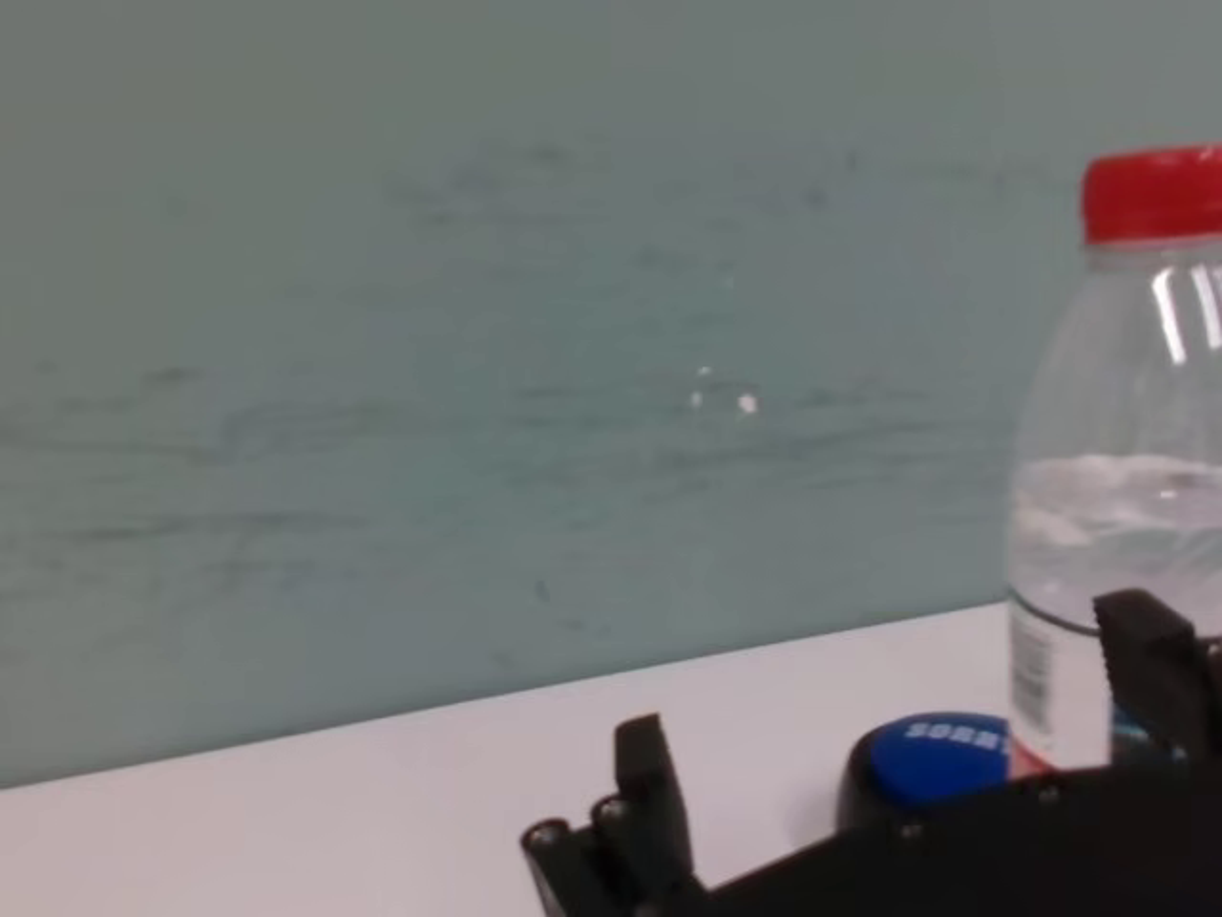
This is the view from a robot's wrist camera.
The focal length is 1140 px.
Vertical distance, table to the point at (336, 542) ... 0.08 m
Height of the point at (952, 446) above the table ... 0.09 m
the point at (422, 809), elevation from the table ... 0.00 m
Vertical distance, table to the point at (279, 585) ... 0.07 m
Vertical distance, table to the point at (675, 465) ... 0.10 m
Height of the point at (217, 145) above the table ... 0.25 m
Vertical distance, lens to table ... 0.23 m
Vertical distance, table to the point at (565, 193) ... 0.22 m
